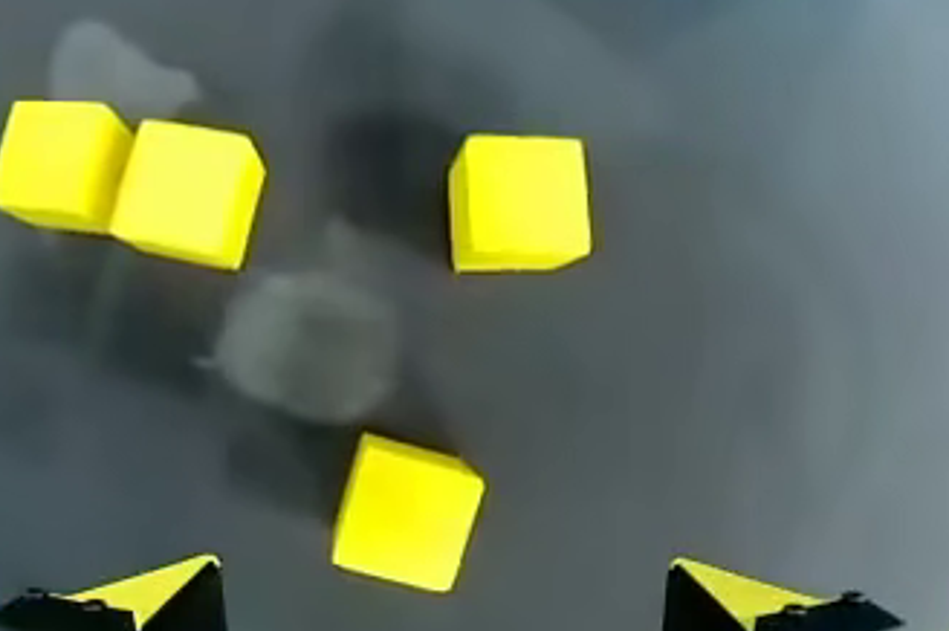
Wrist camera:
From the viewpoint of this photo, the yellow cube at <409, 499> is 0.143 m away.
The yellow cube at <409, 499> is approximately 0.031 m in width.
